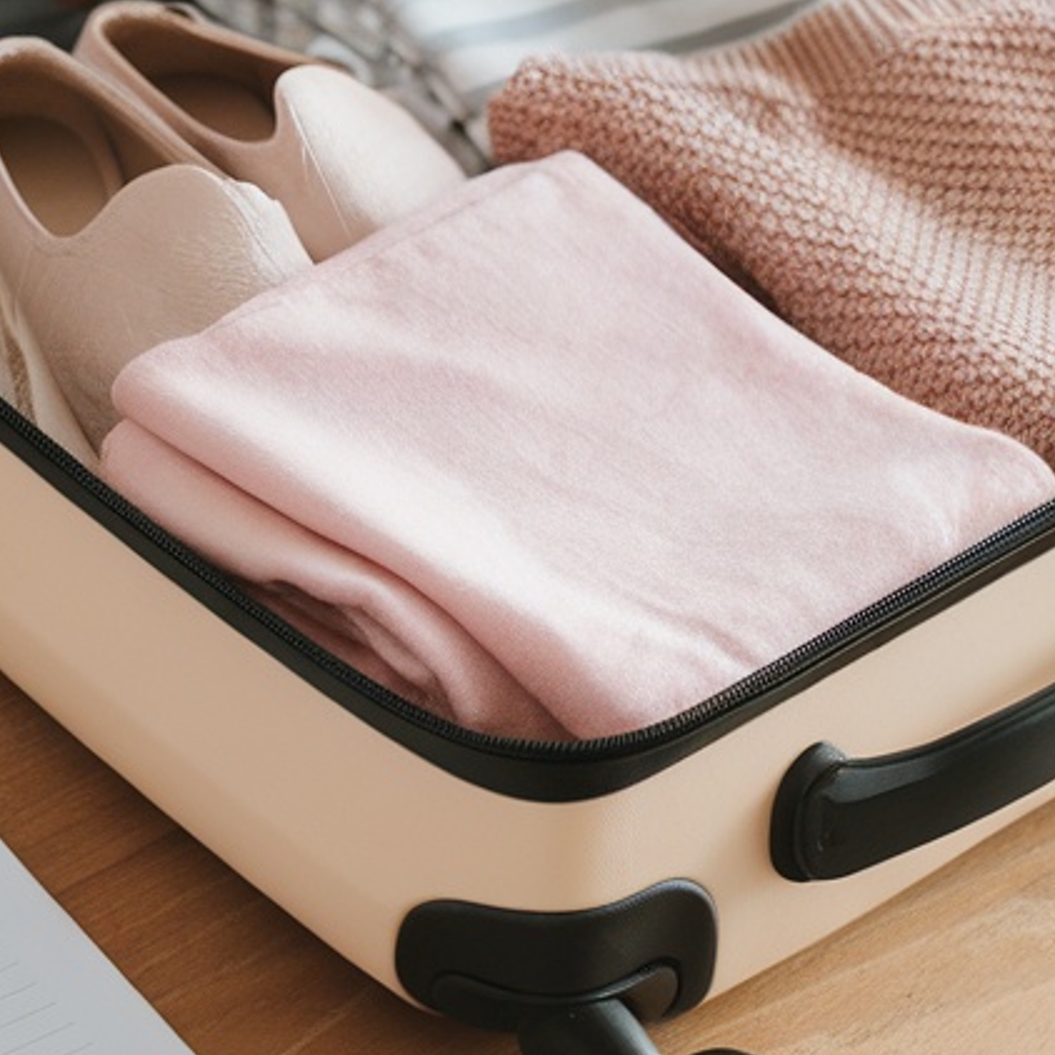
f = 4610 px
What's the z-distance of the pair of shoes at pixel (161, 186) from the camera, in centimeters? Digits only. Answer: 135.1
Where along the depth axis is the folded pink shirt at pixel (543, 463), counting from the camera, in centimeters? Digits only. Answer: 128.3
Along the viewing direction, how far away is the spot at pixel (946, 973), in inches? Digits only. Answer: 51.3
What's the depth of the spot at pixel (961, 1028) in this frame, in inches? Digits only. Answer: 50.7
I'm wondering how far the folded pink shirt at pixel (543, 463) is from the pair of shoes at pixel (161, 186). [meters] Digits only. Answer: 0.151
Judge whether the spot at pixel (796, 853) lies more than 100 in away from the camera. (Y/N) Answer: N
